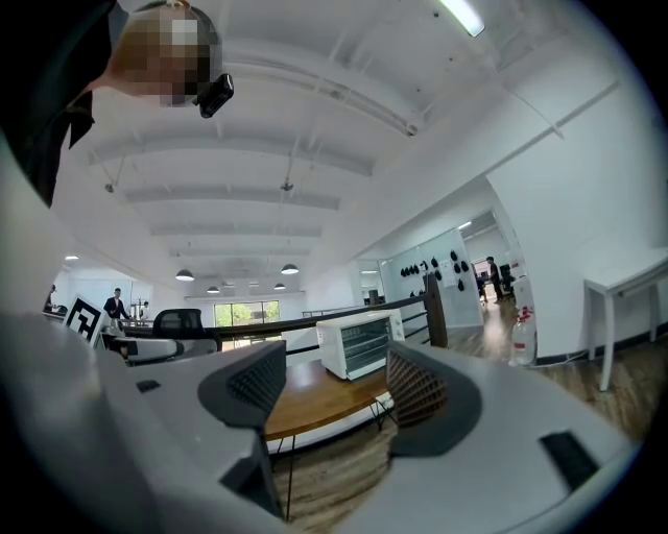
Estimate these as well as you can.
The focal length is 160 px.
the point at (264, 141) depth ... 2.07m
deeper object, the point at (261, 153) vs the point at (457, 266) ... the point at (457, 266)
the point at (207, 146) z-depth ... 1.65m
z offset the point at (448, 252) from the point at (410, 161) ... 1.25m
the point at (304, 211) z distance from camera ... 4.06m
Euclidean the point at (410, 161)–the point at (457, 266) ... 2.63m
